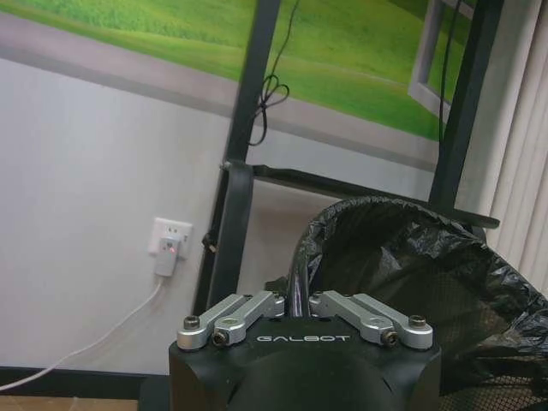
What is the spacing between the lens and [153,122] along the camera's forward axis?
743 millimetres

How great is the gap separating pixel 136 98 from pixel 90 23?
0.17m

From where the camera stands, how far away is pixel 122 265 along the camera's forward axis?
0.76 metres

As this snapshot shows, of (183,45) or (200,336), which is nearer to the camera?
(200,336)

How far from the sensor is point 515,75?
80.9 cm

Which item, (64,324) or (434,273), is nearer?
(434,273)

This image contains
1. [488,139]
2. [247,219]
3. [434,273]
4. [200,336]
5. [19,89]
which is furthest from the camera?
[488,139]

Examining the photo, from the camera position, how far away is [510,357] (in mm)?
248

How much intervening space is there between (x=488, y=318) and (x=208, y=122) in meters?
0.66

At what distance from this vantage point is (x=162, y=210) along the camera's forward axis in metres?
0.77

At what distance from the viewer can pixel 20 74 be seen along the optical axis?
66.9cm

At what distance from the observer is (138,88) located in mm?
727

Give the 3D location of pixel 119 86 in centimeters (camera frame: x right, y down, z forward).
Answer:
(-33.0, -26.5, 71.7)

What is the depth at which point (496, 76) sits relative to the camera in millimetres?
860

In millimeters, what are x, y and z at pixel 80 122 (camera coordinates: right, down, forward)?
(-407, -186, 706)

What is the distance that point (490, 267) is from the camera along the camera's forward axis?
280 mm

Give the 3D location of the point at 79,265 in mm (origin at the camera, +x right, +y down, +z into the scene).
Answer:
(-429, 122, 738)

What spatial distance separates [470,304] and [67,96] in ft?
2.59

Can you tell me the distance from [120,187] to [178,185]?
12.4 cm

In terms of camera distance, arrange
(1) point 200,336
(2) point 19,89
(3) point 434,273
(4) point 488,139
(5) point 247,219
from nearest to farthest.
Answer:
(1) point 200,336
(3) point 434,273
(5) point 247,219
(2) point 19,89
(4) point 488,139

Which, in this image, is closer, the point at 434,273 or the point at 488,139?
the point at 434,273

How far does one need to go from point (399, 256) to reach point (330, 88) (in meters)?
0.64

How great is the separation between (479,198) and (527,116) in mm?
230
